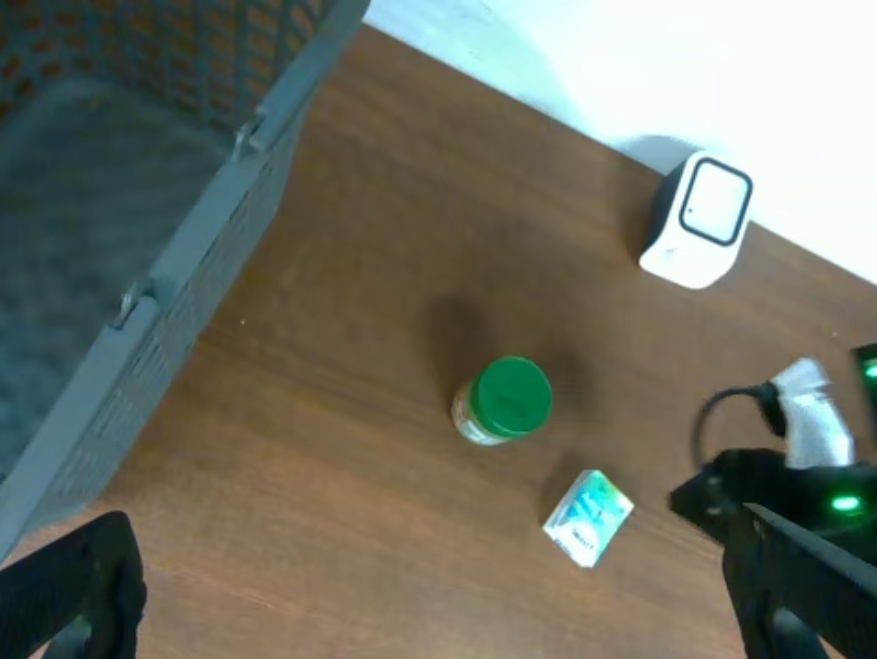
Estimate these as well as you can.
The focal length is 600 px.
How far is the jar from the end of the gripper fingers? Reply in plain English.
I estimate 16.1 inches.
